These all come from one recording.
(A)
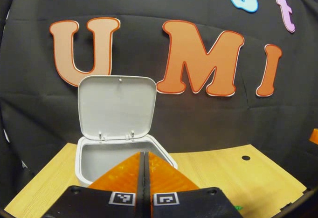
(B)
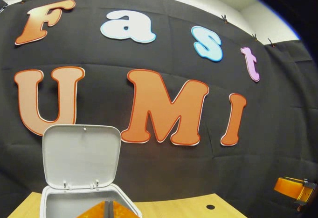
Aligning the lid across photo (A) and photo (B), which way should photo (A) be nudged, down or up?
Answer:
down
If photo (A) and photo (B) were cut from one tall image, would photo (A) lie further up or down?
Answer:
down
